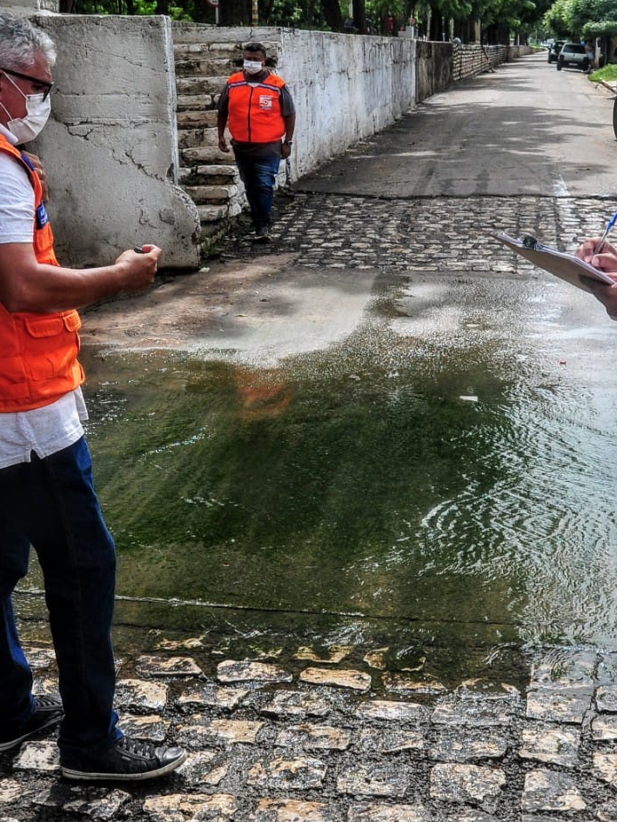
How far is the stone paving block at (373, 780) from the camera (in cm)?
318.2
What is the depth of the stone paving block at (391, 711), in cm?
352.0
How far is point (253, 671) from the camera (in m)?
3.76
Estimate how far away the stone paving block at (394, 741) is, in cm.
336.5
